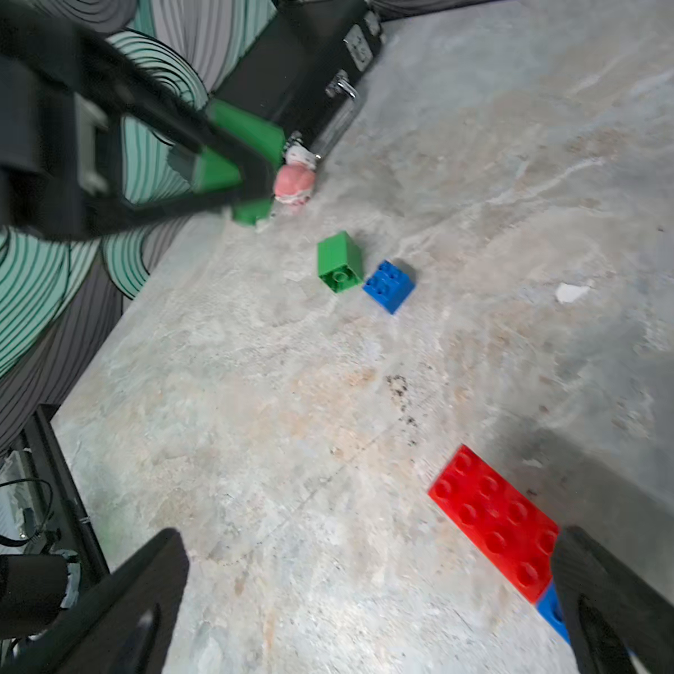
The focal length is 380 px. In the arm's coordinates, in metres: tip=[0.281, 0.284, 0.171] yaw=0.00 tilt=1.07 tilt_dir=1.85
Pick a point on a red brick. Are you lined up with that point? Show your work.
Red brick: at (492, 516)
Going straight down, the gripper lands at: (492, 567)
Error right in the picture ≈ 0.013 m
Error up in the picture ≈ 0.019 m
Picture right, in the arm's axes = (cos(yaw), sin(yaw)) = (cos(0.00), sin(0.00)) = (1.000, 0.000)
Picture up, in the arm's axes = (-sin(yaw), cos(yaw)) = (0.000, 1.000)
Move = error right × picture right + error up × picture up = 0.013 × (1.000, 0.000) + 0.019 × (0.000, 1.000) = (0.013, 0.019) m
New position = tip + move = (0.281, 0.284) + (0.013, 0.019) = (0.294, 0.303) m
Length of the move = √(0.013² + 0.019²) = 0.023 m
Lined up (within 0.02 m)? 0.023 ≥ 0.02, so no
